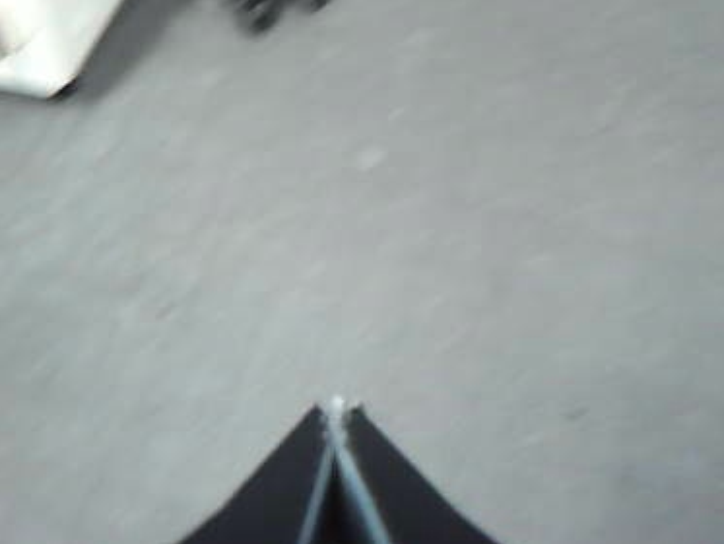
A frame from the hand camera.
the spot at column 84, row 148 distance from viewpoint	23.6 in.
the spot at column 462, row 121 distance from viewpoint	25.4 in.
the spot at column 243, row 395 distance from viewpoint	19.6 in.
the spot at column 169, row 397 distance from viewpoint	19.4 in.
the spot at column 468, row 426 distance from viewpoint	19.5 in.
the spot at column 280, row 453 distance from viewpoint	4.3 in.
